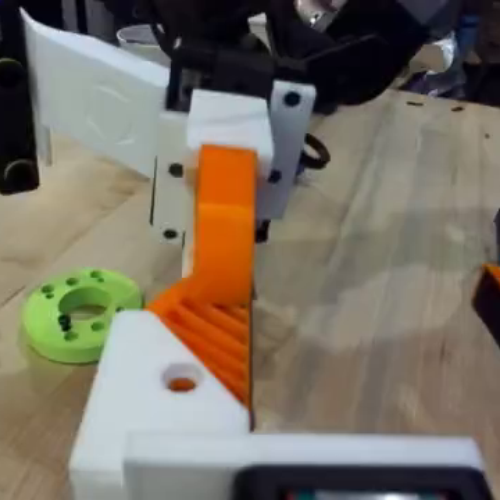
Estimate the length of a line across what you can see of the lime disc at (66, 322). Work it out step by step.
Physical span ≈ 8.6 cm
Opposite edges: (39, 355), (109, 271)
Span in the image = √((109 − 39)² + (355 − 271)²) = 109 px
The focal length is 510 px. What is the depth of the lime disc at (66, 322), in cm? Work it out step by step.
Distance = focal length × physical span ÷ span in the image = 510 × 8.6 ÷ 109 = 40.2 cm
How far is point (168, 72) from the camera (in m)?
0.25
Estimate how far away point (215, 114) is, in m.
0.20
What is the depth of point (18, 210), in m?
0.52
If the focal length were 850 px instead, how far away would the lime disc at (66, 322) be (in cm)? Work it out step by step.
Distance = focal length × physical span ÷ span in the image = 850 × 8.6 ÷ 109 = 67.1 cm
